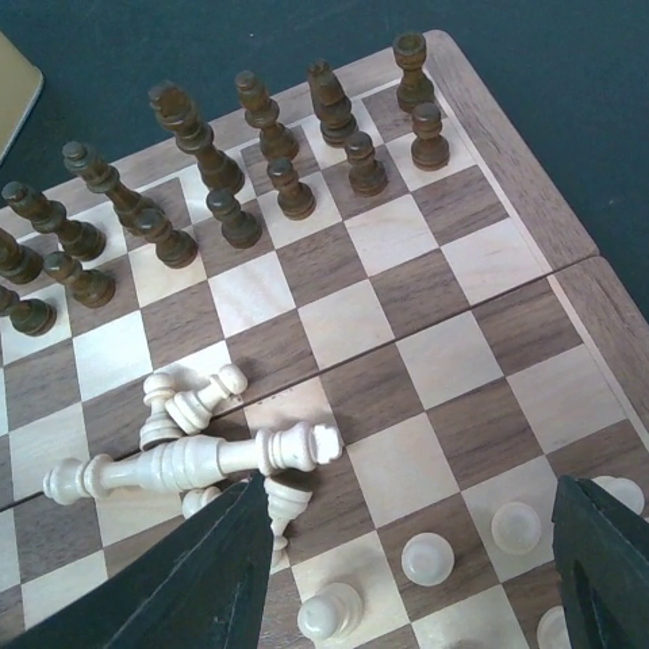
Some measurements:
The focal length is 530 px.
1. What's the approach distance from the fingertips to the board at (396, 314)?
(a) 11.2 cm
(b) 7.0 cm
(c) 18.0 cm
a
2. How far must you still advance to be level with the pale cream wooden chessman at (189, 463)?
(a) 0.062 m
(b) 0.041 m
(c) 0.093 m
a
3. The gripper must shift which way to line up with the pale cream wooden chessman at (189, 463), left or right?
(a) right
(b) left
b
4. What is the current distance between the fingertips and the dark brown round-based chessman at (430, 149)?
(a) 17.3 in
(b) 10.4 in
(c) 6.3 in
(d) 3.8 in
c
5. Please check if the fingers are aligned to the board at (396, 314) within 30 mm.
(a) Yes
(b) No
a
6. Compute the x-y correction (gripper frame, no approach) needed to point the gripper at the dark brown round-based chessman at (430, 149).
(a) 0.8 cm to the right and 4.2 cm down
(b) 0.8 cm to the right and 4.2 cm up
b
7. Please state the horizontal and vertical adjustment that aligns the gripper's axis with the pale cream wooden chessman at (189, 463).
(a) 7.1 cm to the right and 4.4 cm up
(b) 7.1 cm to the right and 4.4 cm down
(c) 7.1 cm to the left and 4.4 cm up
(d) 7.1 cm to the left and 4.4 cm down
d
